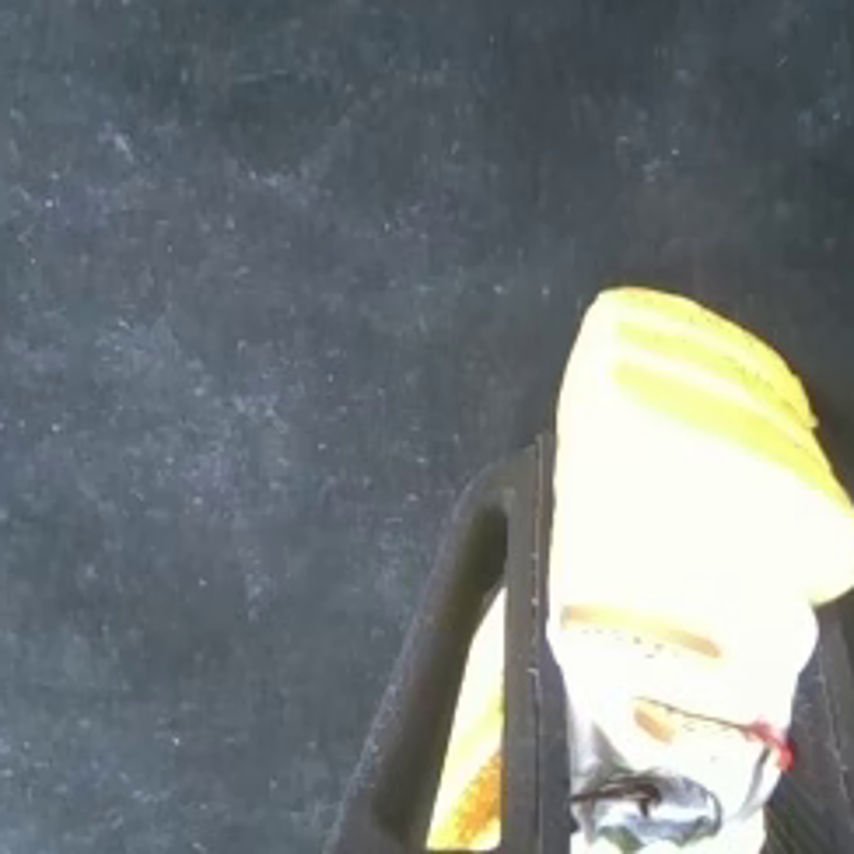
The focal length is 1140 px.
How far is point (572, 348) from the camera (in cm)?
11.0
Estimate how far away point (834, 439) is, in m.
0.113
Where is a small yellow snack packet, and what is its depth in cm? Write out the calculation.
Pixel: (698, 477)
Edges: (550, 643), (809, 653)
Apparent size = √((809 - 550)² + (653 - 643)²) = 259 px
True size ≈ 2.1 cm
Distance = focal length · true size / apparent size = 1140 · 2.1 / 259 = 9.2 cm
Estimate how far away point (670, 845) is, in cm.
9.7
